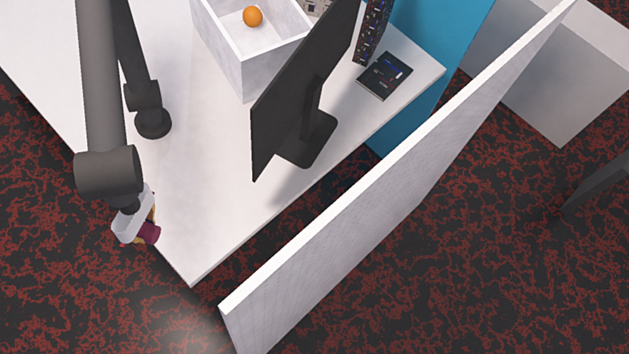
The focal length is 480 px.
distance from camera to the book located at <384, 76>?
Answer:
Around 5.5 feet
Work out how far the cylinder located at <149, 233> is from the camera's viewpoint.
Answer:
Around 3.3 feet
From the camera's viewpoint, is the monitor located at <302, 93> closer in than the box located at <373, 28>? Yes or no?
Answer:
Yes
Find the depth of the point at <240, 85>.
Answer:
Around 4.9 feet
